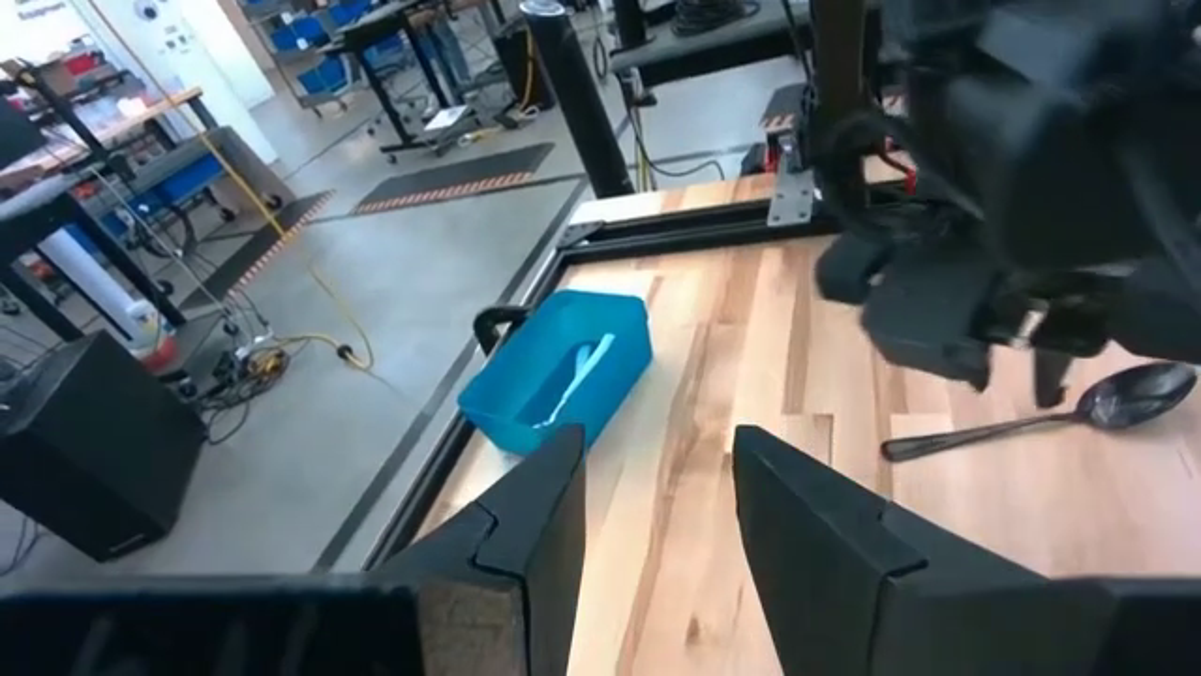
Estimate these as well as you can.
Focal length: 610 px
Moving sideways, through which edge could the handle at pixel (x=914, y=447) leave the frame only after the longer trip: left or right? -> left
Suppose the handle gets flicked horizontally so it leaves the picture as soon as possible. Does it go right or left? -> right
